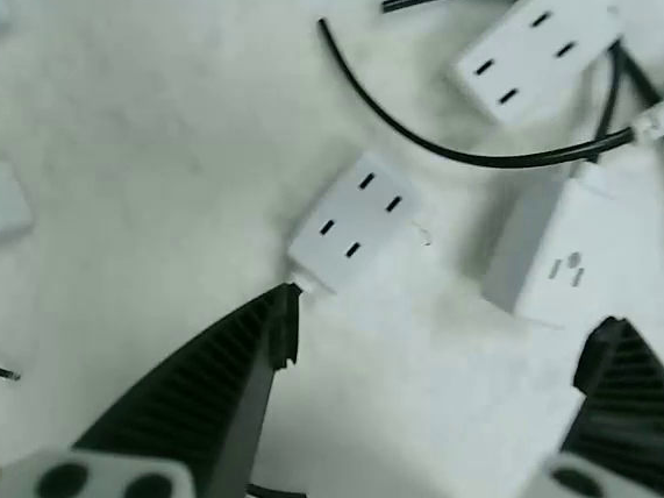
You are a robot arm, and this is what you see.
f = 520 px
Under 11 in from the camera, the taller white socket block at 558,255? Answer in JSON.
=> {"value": true}
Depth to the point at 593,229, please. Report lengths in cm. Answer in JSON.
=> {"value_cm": 17.7}
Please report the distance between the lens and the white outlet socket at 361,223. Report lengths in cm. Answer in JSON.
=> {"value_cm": 19.3}
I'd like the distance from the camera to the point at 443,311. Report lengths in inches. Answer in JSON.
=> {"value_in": 8.1}
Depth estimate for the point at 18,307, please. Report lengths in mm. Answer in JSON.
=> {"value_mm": 230}
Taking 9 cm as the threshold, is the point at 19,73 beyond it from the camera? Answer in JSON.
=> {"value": true}
